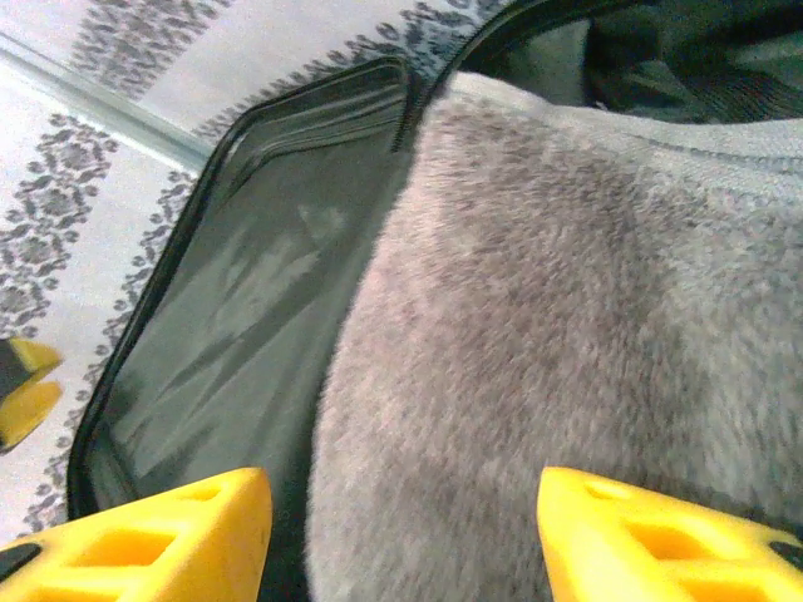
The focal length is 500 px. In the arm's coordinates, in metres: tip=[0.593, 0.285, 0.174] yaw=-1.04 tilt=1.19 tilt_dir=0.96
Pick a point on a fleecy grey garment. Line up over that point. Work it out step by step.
Fleecy grey garment: pixel (566, 315)
Where the gripper would land: (470, 504)
Error right in the picture ≈ 0.028 m
Error up in the picture ≈ 0.036 m
Picture right, in the arm's axes = (cos(yaw), sin(yaw)) = (cos(-1.04), sin(-1.04)) = (0.506, -0.862)
Picture up, in the arm's axes = (-sin(yaw), cos(yaw)) = (0.862, 0.506)
Move = error right × picture right + error up × picture up = 0.028 × (0.506, -0.862) + 0.036 × (0.862, 0.506) = (0.045, -0.006) m
New position = tip + move = (0.593, 0.285) + (0.045, -0.006) = (0.638, 0.279) m
Distance to move = √(0.045² + (-0.006)²) = 0.045 m
Lined up to begin with (within 0.02 m)? 0.045 ≥ 0.02, so no
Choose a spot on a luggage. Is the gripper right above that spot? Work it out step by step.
Luggage: pixel (239, 301)
Where the gripper would land: (470, 504)
Error right in the picture ≈ -0.227 m
Error up in the picture ≈ 0.170 m
Picture right, in the arm's axes = (cos(yaw), sin(yaw)) = (cos(-1.04), sin(-1.04)) = (0.506, -0.862)
Picture up, in the arm's axes = (-sin(yaw), cos(yaw)) = (0.862, 0.506)
Move = error right × picture right + error up × picture up = -0.227 × (0.506, -0.862) + 0.170 × (0.862, 0.506) = (0.032, 0.282) m
New position = tip + move = (0.593, 0.285) + (0.032, 0.282) = (0.625, 0.567) m
Distance to move = √(0.032² + 0.282²) = 0.284 m
Lined up (within 0.02 m)? 0.284 ≥ 0.02, so no
